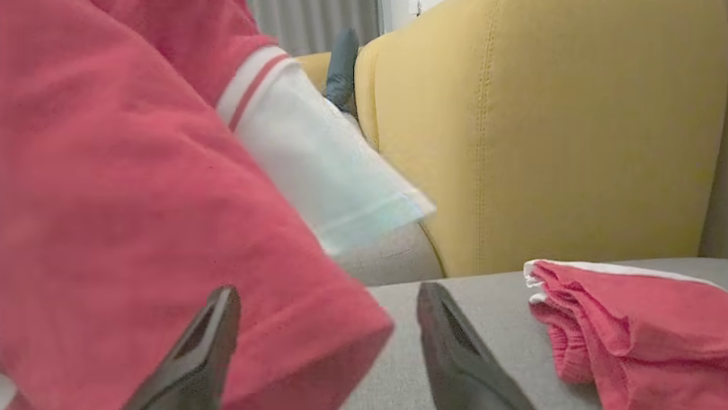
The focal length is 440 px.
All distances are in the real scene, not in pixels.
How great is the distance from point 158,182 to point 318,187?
0.094m

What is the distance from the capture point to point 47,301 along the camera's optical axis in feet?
0.445

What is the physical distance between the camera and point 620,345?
23.2cm

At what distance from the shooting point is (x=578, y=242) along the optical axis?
564 millimetres

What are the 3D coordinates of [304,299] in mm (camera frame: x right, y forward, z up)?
(-17, 126, -28)

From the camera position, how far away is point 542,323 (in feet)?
1.065

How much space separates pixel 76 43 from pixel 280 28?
12.498ft

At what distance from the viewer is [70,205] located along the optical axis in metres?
0.130

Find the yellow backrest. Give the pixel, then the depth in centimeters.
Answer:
(537, 102), 52.1 centimeters

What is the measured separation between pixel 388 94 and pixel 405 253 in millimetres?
653

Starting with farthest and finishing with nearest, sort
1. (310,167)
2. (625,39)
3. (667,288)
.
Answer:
(625,39), (667,288), (310,167)

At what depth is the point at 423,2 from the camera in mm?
2166

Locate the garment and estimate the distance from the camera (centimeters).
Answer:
[88,173], 13.1 centimeters

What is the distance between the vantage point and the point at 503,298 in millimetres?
397

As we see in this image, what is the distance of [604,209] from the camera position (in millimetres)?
556

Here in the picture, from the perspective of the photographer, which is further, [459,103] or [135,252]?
[459,103]

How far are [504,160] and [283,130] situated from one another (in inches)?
14.99

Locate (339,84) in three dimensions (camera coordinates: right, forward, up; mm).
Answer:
(-138, 2454, 633)

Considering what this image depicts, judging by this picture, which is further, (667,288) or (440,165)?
(440,165)
